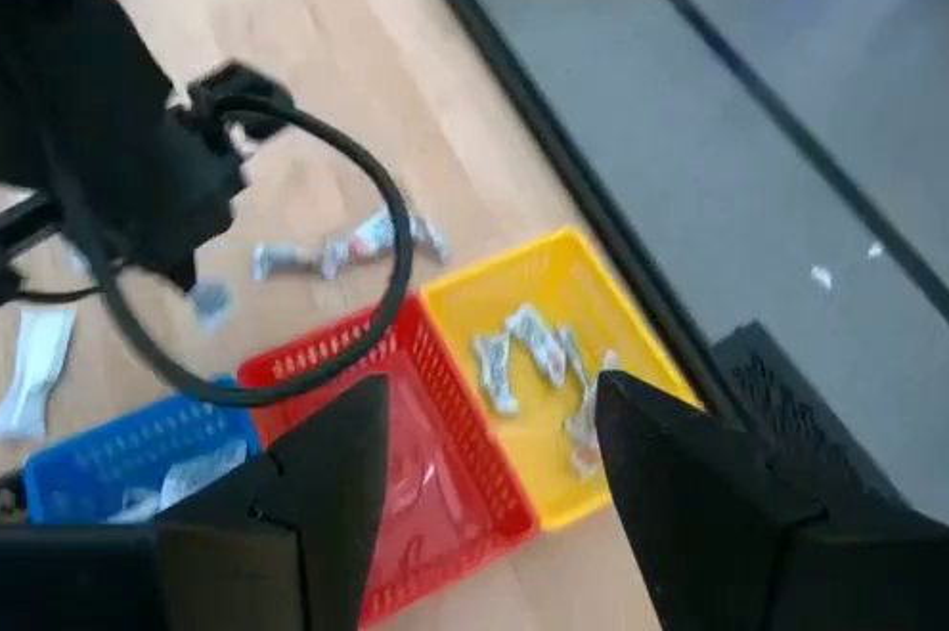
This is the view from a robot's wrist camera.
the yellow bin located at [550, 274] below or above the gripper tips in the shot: above
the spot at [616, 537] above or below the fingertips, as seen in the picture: below
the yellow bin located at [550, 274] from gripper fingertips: 31.2 cm
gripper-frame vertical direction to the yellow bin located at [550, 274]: down
